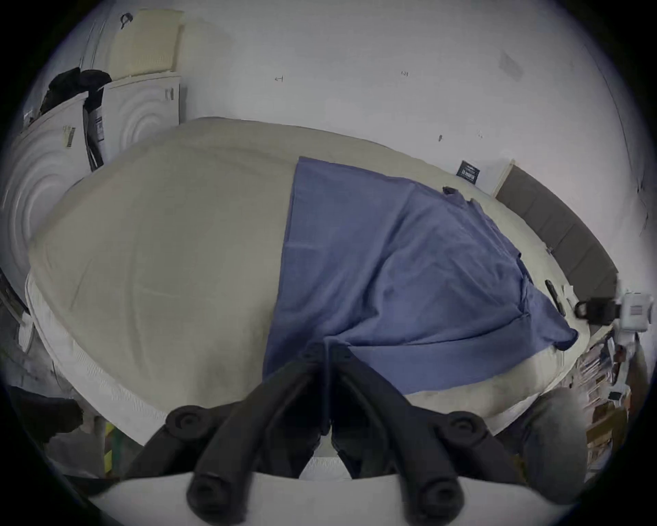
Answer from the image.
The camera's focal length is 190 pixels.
From the lens, the surface at (x=166, y=285) is about 15.2 cm away.
The range from the camera to the surface at (x=490, y=181) is 102.4 cm.
The surface at (x=289, y=257) has a depth from the camera of 21.3 cm.
Of the two, the surface at (x=325, y=181) and the surface at (x=263, y=200), the one nearest the camera is the surface at (x=263, y=200).
The real-world distance between the surface at (x=299, y=260) and the surface at (x=166, y=285) is approximately 14.9 cm.
Looking through the camera, the surface at (x=299, y=260) is about 21.4 cm away.
